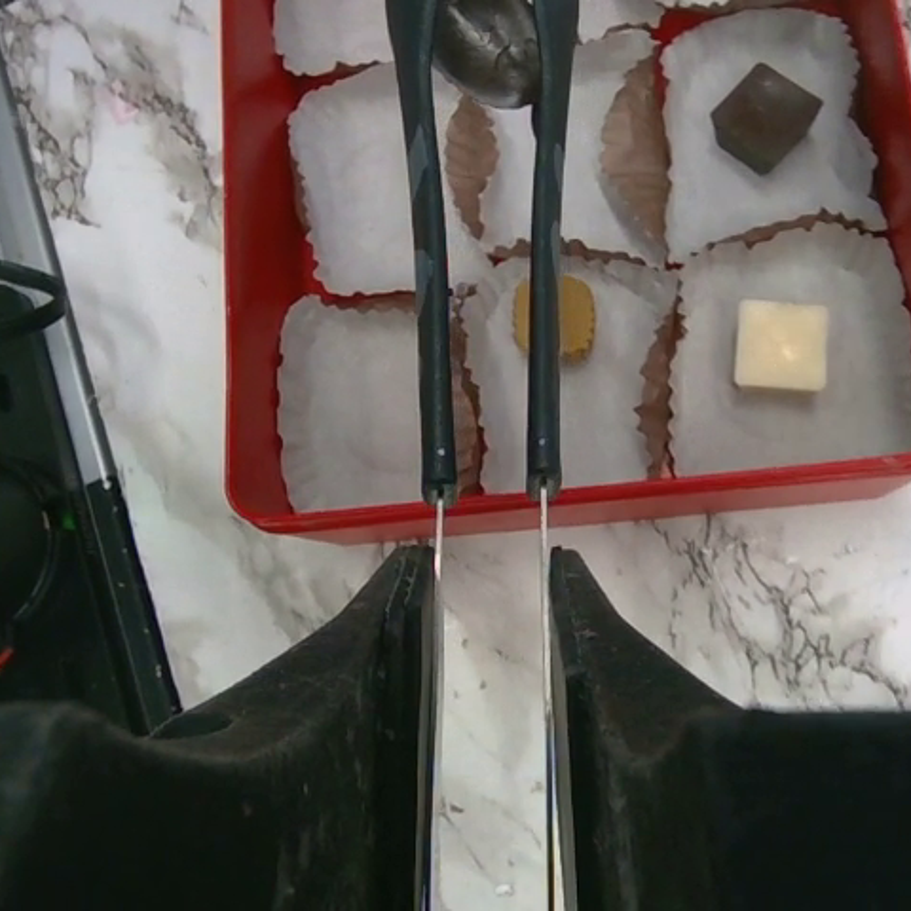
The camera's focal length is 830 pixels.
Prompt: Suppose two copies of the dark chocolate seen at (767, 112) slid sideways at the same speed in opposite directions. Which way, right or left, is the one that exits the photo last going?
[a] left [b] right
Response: a

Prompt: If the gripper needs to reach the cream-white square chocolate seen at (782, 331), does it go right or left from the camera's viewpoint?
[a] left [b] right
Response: b

